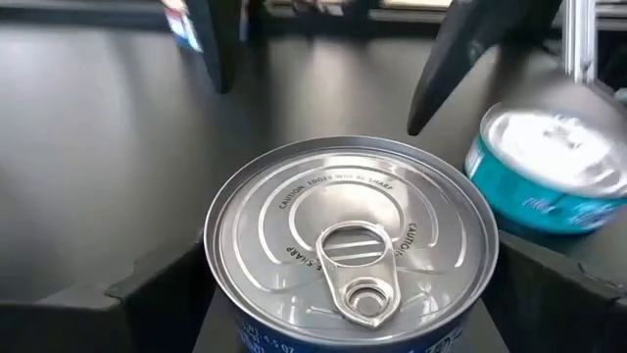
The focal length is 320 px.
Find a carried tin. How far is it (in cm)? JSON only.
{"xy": [547, 166], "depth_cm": 15.5}
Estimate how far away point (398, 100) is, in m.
0.27
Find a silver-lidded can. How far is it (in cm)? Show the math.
Position in the image: (351, 235)
Edge pixels: (205, 244), (497, 244)
Size in the image = 497 - 205 = 292 px
Real size ≈ 7.8 cm
Depth = focal length * real size / size in the image = 320 * 7.8 / 292 = 8.5 cm
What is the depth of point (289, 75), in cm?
30.1
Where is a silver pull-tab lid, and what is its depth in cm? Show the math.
Position in the image: (364, 288)
Edge pixels: (345, 221), (380, 325)
Size in the image = sqrt((380 - 345)^2 + (325 - 221)^2) = 110 px
Real size ≈ 2.8 cm
Depth = focal length * real size / size in the image = 320 * 2.8 / 110 = 8.1 cm
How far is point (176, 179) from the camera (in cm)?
19.4
